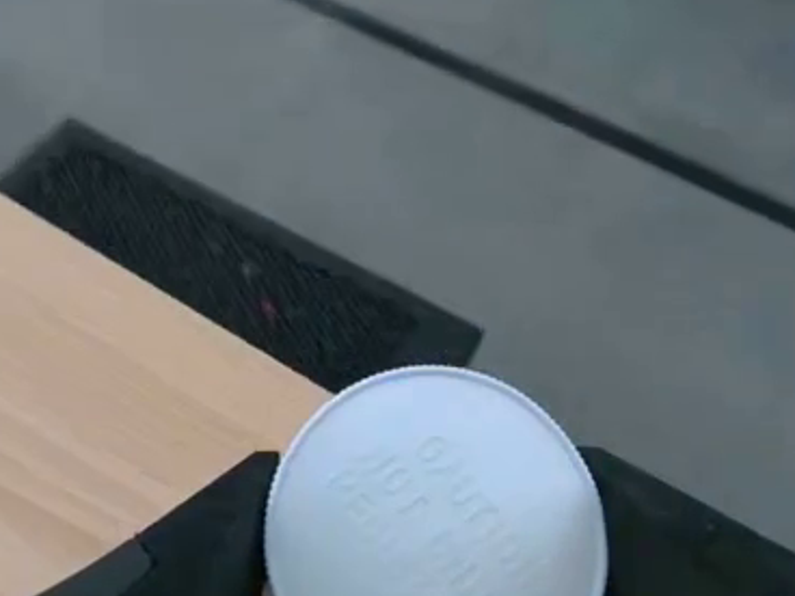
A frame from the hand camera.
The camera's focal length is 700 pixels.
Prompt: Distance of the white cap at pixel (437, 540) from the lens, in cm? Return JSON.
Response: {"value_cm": 8.1}

